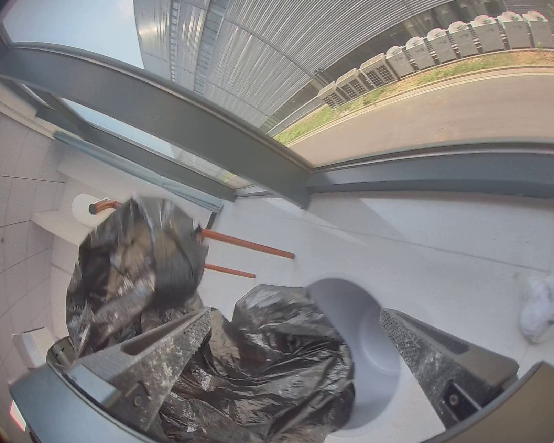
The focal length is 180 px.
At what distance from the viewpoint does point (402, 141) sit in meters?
0.379

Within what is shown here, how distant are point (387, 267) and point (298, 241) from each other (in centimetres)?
41.1

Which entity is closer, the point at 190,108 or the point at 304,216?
the point at 190,108

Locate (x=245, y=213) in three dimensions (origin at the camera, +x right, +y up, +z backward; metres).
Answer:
(-0.274, 0.068, -1.559)

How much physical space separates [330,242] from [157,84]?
80.6 centimetres

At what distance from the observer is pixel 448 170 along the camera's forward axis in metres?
0.273

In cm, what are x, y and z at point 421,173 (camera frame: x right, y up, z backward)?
(33.2, 11.4, -33.0)

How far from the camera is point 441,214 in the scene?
0.306m

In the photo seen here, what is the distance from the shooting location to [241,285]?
110.1 centimetres

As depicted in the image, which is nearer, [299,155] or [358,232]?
[358,232]

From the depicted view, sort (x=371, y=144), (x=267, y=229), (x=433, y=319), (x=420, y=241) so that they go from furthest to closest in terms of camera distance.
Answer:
(x=267, y=229) > (x=371, y=144) > (x=420, y=241) > (x=433, y=319)

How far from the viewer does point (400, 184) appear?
39.1cm

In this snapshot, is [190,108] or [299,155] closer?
[190,108]

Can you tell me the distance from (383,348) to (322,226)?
0.443 meters

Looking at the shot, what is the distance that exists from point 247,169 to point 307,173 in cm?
26.2

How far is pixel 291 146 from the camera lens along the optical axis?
66.6 cm

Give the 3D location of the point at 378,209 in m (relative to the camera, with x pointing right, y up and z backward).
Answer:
(0.291, 0.037, -0.468)

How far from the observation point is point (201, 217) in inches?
111.87

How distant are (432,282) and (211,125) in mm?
770

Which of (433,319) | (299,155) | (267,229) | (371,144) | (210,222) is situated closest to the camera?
(433,319)

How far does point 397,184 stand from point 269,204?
2.831ft

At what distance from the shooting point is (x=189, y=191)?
252.4 centimetres

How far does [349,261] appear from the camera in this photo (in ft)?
1.619
